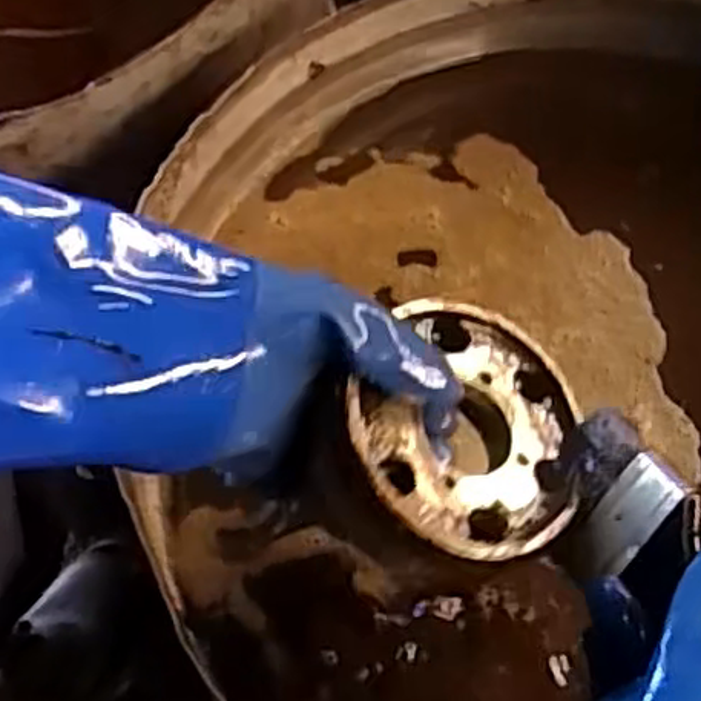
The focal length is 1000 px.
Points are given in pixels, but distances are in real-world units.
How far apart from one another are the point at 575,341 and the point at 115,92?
11.54 inches

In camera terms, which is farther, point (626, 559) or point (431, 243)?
point (431, 243)

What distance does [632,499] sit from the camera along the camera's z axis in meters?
0.41

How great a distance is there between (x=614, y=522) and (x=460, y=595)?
12.1cm

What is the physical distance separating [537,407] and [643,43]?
0.989 feet

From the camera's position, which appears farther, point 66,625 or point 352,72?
point 66,625

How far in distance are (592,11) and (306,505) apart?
0.36 meters

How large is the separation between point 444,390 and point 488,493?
0.156 feet

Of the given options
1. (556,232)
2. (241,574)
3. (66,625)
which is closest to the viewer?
(241,574)

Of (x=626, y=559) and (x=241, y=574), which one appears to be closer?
(x=626, y=559)

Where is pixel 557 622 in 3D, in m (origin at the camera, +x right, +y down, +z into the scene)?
(0.105, 0.137, 0.488)

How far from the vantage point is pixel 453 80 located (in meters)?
0.66

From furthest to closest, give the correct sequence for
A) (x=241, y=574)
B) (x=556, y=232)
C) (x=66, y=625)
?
(x=66, y=625), (x=556, y=232), (x=241, y=574)

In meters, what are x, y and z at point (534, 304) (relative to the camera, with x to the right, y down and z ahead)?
(0.107, -0.026, 0.572)

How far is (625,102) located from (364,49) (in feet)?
0.55

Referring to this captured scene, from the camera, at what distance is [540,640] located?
485 mm

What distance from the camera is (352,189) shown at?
2.031 ft

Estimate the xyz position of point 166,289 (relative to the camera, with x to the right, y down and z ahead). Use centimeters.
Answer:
(-6.8, -2.2, 39.1)

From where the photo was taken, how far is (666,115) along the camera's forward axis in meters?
0.63

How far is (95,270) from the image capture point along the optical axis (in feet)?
1.25

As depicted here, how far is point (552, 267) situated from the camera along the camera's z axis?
0.58m

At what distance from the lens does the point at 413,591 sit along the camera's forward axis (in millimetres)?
506

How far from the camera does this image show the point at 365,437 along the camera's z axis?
398 mm
